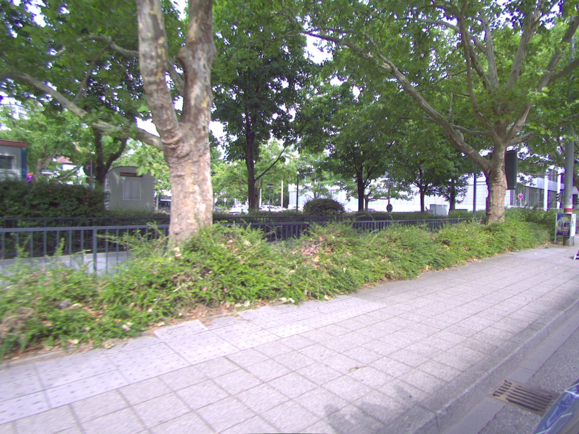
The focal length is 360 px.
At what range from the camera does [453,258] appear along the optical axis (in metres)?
8.44

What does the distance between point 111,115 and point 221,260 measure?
3270mm

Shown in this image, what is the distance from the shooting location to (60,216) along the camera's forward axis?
9.31 m

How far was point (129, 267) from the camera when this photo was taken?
4.31 m

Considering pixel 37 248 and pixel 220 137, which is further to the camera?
pixel 220 137

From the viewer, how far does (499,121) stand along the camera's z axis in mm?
12874

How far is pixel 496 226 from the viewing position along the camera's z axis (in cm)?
1155

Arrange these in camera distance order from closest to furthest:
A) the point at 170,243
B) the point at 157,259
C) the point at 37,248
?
the point at 157,259 → the point at 170,243 → the point at 37,248

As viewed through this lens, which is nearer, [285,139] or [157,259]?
[157,259]

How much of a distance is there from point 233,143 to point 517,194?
4686 cm

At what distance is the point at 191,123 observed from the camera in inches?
188

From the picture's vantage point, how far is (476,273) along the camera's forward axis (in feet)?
24.5

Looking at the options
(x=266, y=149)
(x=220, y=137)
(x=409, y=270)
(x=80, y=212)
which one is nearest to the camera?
(x=409, y=270)

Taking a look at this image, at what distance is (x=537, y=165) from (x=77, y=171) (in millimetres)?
37977

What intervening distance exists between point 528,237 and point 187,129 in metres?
12.1

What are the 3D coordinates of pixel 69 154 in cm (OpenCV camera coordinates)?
(-1508, -410, 2454)

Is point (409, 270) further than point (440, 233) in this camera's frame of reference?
No

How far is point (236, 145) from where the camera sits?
66.5 feet

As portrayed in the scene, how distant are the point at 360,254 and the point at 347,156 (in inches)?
702

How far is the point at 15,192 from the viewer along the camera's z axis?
8687mm

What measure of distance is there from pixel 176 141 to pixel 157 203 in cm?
5029

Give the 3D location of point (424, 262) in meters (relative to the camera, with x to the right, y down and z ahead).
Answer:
(2.81, 0.91, 7.49)

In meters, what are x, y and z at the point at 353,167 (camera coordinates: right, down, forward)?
(5.11, -3.74, 28.50)
